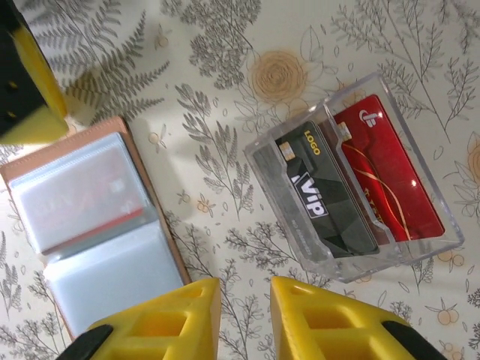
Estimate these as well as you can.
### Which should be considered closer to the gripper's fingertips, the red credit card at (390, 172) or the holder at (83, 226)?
The red credit card

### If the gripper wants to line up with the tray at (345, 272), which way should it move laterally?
Right

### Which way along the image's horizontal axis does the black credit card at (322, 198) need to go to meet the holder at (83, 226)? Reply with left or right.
Left

